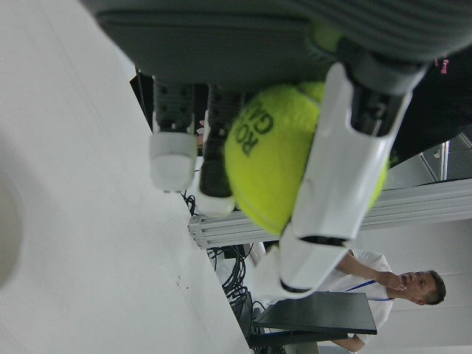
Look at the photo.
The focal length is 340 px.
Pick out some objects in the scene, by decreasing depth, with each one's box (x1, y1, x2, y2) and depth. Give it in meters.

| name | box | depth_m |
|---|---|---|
| black computer monitor | [253, 292, 377, 344] | 1.057 |
| aluminum profile beam | [188, 179, 472, 249] | 0.551 |

